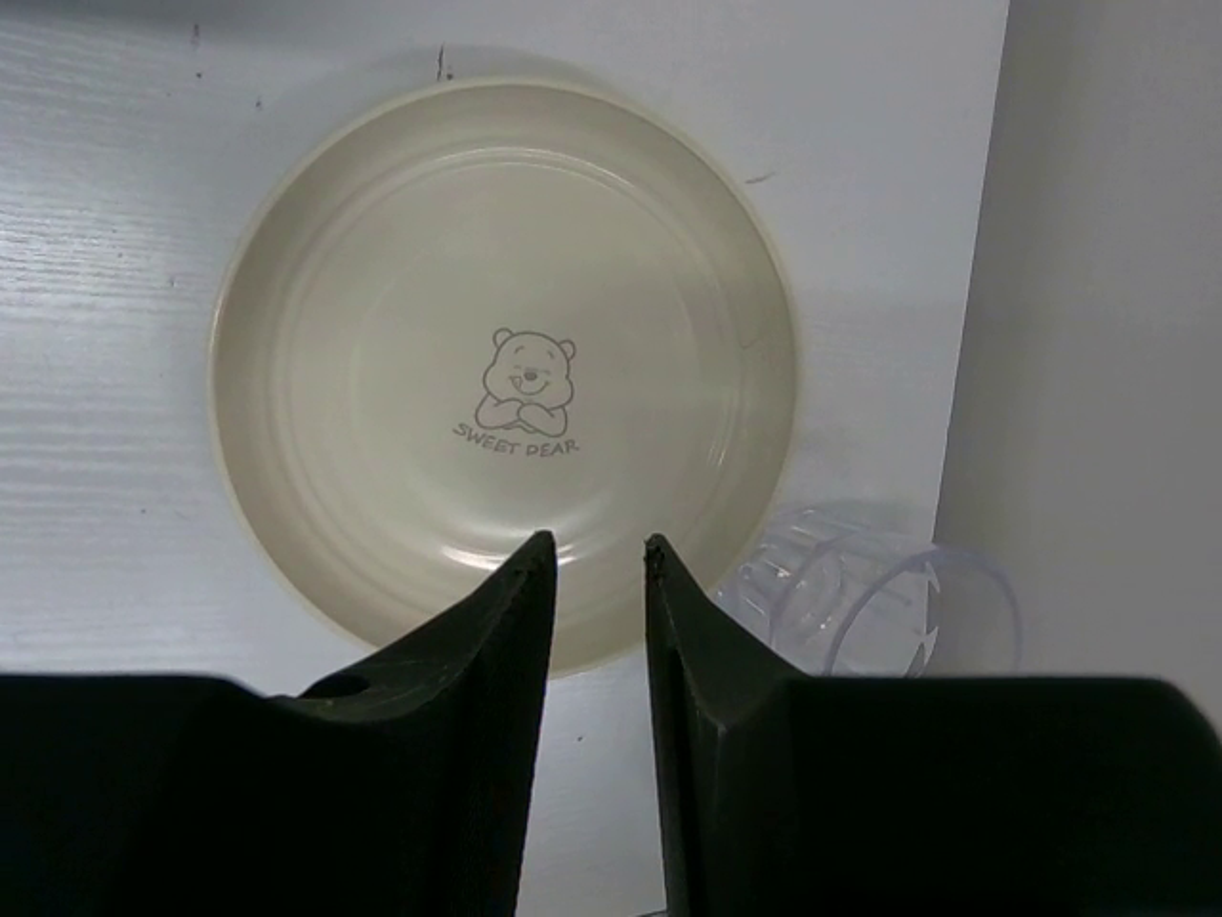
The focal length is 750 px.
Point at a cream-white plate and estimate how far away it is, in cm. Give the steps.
Position in the image: (503, 316)
Opposite edges: (215, 326), (793, 411)
Apparent span = √((793 − 215)² + (411 − 326)²) = 584 px
True span ≈ 20.5 cm
Distance = focal length × true span ÷ apparent span = 750 × 20.5 ÷ 584 = 26.3 cm
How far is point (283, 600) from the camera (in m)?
0.253
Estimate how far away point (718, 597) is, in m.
0.314
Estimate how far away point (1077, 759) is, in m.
0.032
